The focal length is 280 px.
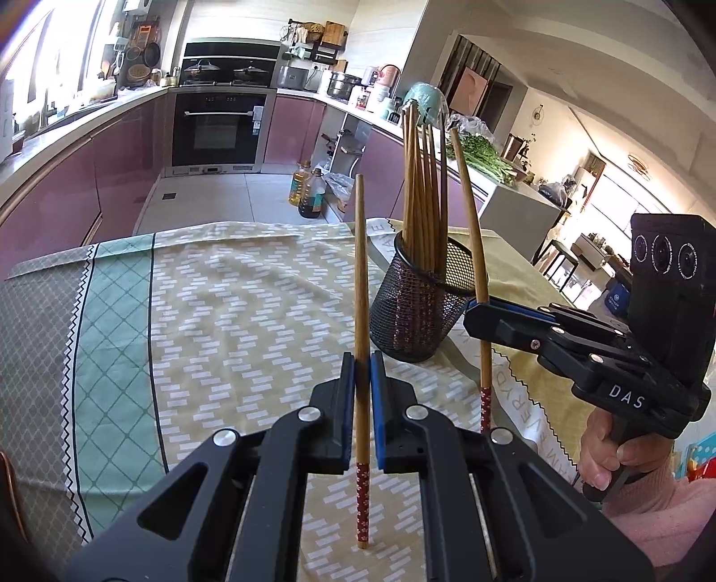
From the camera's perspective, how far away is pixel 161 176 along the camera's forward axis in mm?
1723

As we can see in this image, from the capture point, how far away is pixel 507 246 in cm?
56.4

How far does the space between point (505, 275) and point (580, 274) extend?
14.504ft

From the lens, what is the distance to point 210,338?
207mm

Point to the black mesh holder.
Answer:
(421,309)

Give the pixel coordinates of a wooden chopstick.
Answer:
[360, 269]

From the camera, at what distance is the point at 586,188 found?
4.652 meters

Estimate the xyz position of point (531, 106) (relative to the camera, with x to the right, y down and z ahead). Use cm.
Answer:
(289.9, -310.0, 321.4)

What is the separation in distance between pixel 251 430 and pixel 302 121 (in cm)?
243.3

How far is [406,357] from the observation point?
0.823 feet

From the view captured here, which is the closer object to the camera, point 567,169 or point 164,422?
point 164,422

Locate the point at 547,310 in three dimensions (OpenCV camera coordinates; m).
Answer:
(0.113, 0.013, 0.138)

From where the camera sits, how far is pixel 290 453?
6.1 cm

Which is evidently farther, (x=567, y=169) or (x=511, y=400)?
(x=567, y=169)

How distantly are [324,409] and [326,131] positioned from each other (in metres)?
2.169

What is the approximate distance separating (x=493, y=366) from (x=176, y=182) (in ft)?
7.878

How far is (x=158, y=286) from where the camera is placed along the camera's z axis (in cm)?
22.2

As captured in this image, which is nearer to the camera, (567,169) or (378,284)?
(378,284)

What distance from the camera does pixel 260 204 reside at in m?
1.816
